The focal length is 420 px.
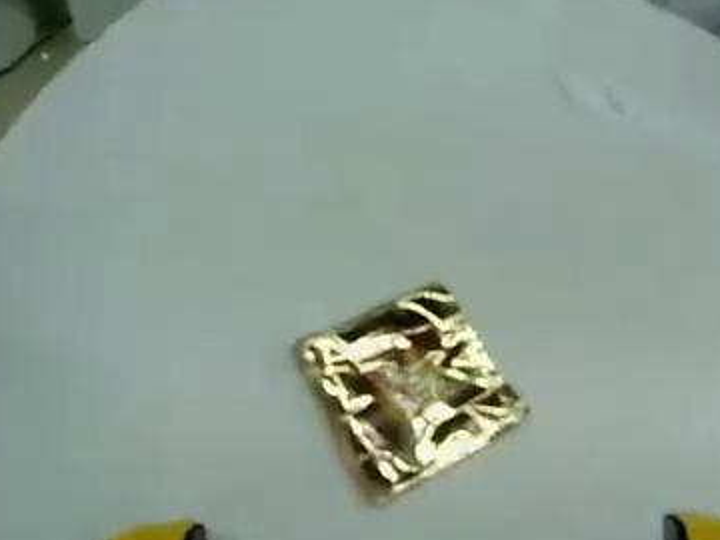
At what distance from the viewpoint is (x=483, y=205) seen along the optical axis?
0.196 meters

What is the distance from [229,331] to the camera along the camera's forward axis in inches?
6.18

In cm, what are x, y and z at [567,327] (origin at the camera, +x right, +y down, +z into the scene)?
(8.5, 2.2, 15.9)

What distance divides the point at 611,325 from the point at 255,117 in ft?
0.712

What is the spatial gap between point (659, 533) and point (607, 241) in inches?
5.54

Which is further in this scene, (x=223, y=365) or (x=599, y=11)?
(x=599, y=11)

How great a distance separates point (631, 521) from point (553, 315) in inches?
3.56

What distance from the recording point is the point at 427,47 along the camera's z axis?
0.964 ft

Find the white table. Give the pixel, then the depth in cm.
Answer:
[185, 211], 19.2 cm

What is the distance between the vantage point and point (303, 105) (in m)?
0.240

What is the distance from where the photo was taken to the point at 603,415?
136mm

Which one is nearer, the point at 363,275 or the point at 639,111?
the point at 363,275

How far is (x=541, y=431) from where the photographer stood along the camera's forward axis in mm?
134

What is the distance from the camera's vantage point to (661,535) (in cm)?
10.6

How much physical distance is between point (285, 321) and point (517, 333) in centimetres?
9.0

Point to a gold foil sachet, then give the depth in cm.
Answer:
(411,391), 14.2 cm

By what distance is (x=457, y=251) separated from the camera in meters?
0.179

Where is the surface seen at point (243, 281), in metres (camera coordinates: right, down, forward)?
(-0.048, 0.004, 0.169)

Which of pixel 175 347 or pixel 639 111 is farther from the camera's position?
pixel 639 111
